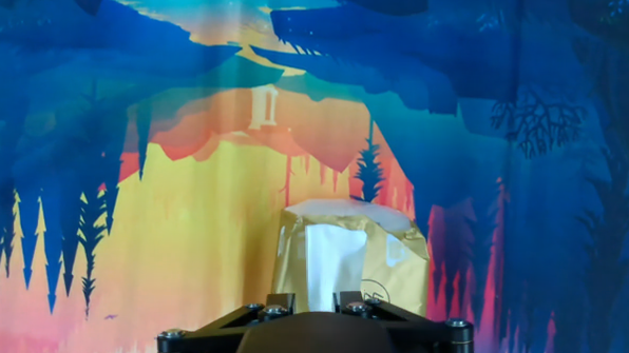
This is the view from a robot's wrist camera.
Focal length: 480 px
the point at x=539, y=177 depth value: 35.0 cm
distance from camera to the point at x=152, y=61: 32.7 cm
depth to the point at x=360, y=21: 33.6 cm
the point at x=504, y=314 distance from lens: 35.4 cm
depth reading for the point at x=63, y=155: 32.8 cm
